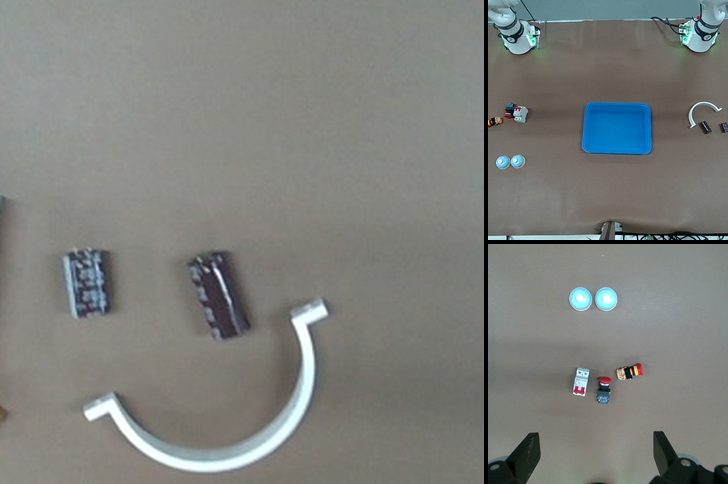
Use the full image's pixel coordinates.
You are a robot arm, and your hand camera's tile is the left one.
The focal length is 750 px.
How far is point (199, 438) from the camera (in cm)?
60.0
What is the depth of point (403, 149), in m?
0.537
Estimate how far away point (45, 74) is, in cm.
53.5
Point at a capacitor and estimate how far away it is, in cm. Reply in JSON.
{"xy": [216, 294], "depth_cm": 54.4}
